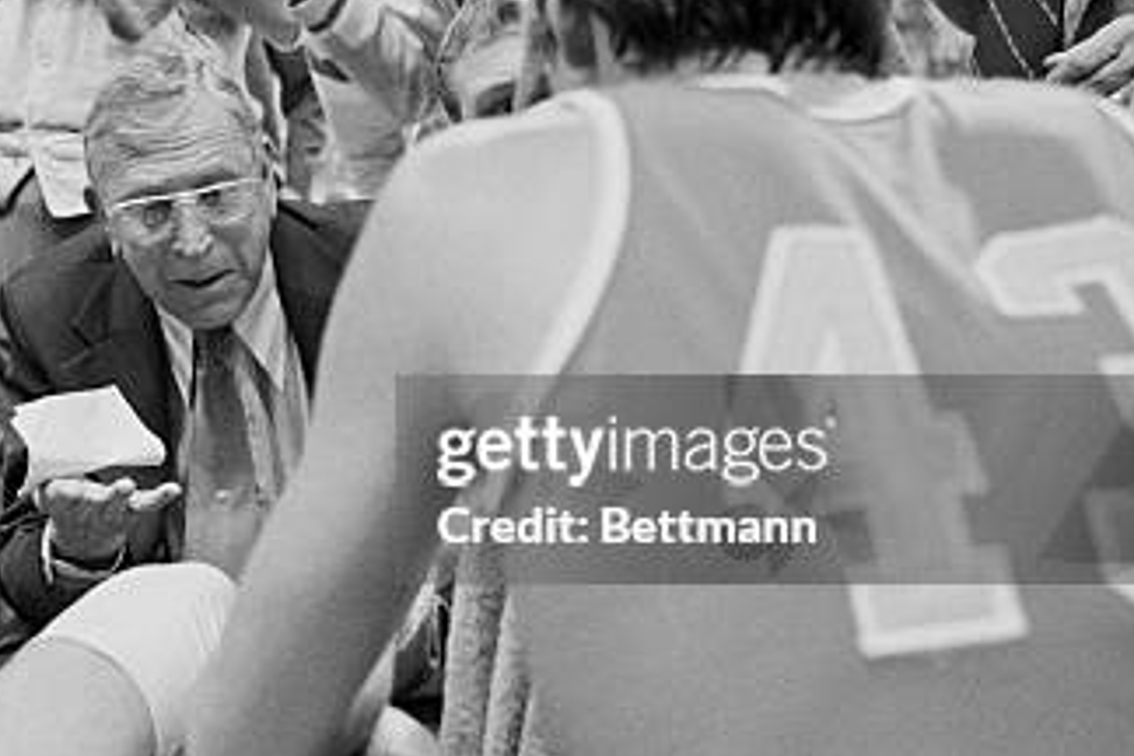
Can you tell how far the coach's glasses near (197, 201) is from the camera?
3.7 meters

